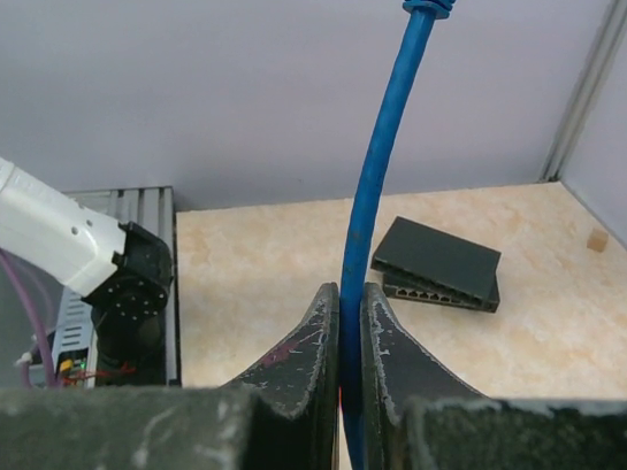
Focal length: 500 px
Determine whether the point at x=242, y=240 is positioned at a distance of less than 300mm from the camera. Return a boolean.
False
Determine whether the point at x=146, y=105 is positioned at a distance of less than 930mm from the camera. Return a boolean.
True
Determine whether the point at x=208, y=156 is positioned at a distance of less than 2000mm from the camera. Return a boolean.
True
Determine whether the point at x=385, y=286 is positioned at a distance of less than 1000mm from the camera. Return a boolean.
True
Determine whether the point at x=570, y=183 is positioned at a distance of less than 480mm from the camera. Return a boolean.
False
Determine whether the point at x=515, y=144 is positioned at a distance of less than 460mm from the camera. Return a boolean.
False
